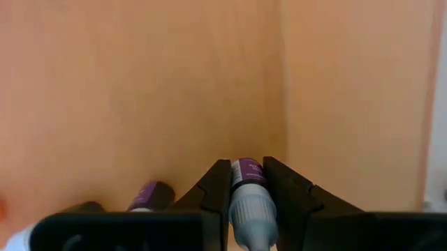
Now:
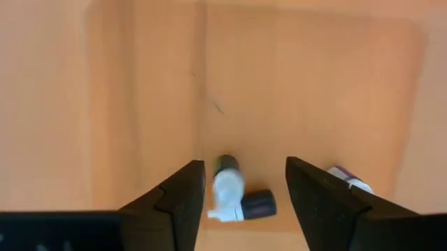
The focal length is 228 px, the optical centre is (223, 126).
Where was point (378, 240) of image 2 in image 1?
on the gripper
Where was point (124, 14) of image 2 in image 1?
out of view
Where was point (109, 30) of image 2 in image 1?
out of view
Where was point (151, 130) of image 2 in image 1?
out of view
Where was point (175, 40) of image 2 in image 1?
out of view
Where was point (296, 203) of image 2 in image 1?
on the gripper
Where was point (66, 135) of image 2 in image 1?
out of view
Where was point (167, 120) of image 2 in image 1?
out of view
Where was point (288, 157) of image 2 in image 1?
on the gripper
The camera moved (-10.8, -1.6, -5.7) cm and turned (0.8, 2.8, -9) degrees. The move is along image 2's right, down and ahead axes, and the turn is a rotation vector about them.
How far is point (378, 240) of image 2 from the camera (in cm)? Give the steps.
Match in image 1: it moves with the camera, so can't triangulate
Depth ≈ 5.1 cm
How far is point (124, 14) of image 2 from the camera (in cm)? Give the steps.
Match in image 1: out of view, so can't triangulate
Depth ≈ 14.3 cm
